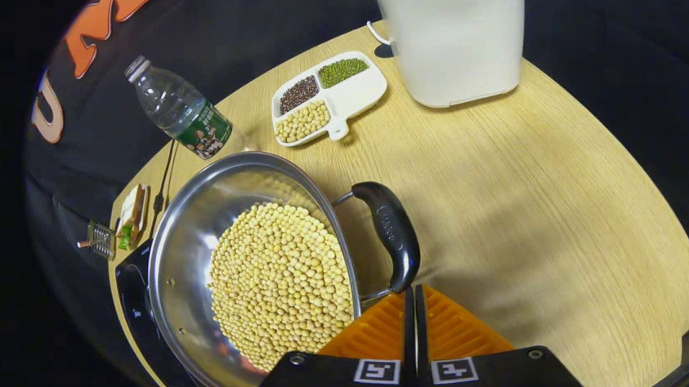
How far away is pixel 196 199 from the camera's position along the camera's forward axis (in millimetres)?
250

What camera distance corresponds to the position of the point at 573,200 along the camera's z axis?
0.438 ft

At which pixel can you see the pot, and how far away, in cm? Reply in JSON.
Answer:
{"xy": [252, 268], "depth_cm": 22.9}

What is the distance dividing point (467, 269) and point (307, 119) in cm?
21.9

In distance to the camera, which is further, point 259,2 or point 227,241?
point 259,2

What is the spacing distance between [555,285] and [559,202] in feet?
0.225

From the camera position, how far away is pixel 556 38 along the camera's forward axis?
0.319 m

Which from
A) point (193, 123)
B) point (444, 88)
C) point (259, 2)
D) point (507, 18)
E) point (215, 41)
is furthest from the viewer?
point (215, 41)

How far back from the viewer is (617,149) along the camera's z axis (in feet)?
0.406

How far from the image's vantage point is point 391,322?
10.3 cm

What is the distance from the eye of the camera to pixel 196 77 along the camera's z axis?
44.0cm

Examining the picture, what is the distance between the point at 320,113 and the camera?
0.864 ft

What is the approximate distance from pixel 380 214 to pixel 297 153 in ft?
0.576

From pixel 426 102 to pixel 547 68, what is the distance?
0.494 meters

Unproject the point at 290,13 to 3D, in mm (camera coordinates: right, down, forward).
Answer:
(-129, -371, 376)

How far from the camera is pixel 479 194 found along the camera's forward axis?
0.171 meters

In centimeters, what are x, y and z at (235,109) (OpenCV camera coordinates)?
(-19.9, -15.7, 41.3)

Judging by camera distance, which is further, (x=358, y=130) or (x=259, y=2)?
(x=259, y=2)
